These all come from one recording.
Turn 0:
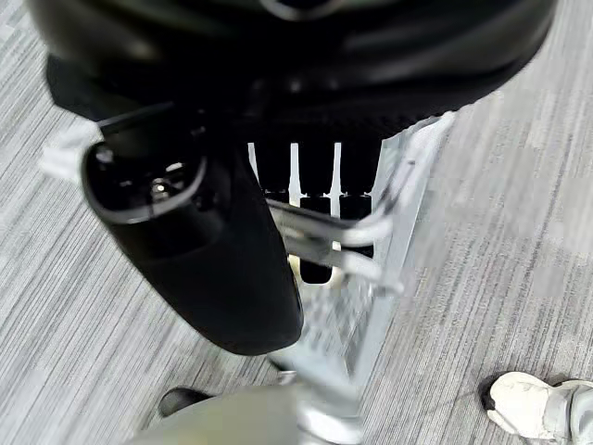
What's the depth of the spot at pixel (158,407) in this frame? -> The spot at pixel (158,407) sits about 53.8 cm away.
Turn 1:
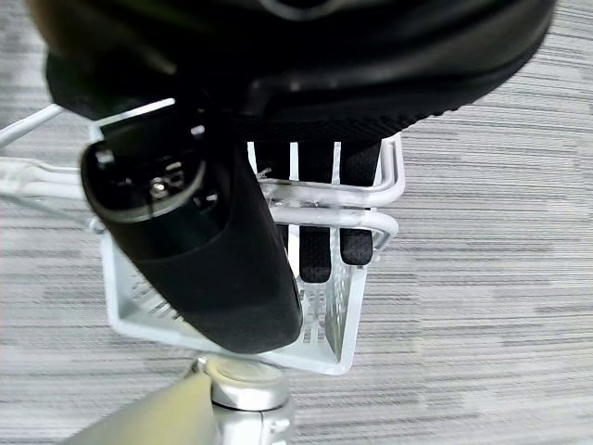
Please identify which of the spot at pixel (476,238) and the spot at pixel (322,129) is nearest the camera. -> The spot at pixel (322,129), by the look of it.
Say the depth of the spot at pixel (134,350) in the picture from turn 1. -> 54.9 cm or so.
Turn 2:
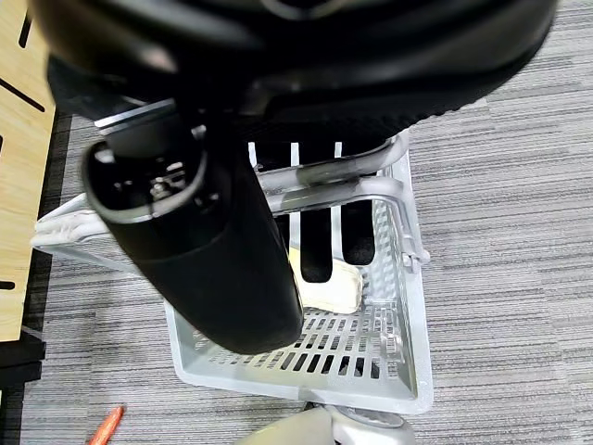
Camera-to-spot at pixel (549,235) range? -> Somewhere near 56.5 cm.
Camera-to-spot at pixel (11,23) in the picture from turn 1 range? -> About 62.4 cm.
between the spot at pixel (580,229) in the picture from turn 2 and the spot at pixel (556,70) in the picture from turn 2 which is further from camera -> The spot at pixel (556,70) in the picture from turn 2 is more distant.
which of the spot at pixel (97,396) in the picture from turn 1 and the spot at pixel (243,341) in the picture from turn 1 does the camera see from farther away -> That would be the spot at pixel (97,396) in the picture from turn 1.
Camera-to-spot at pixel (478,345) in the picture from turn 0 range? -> Approximately 59.1 cm.
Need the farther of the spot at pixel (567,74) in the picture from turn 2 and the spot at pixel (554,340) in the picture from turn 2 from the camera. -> The spot at pixel (567,74) in the picture from turn 2 is the more distant one.
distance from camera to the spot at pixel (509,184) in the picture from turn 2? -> About 59.9 cm.
